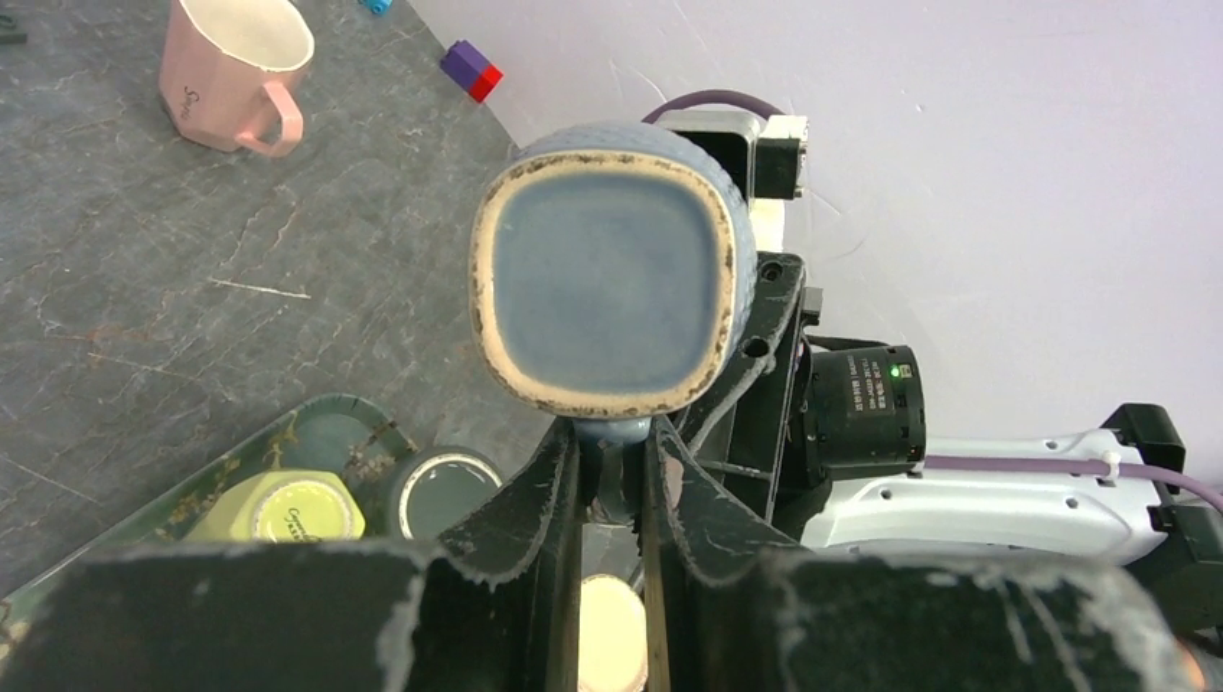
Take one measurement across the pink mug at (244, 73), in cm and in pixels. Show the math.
Real span ~ 9.0 cm
Edge pixels: (161, 63), (298, 81)
Apparent span = sqrt((298 - 161)**2 + (81 - 63)**2) = 138 px
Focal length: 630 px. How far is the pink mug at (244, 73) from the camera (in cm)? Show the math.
Depth = focal length * real span / apparent span = 630 * 9.0 / 138 = 41.1 cm
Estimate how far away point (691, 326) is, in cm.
9.9
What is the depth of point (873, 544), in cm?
35.3
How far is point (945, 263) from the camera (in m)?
0.632
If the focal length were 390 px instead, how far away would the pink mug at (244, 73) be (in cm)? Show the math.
Depth = focal length * real span / apparent span = 390 * 9.0 / 138 = 25.4 cm
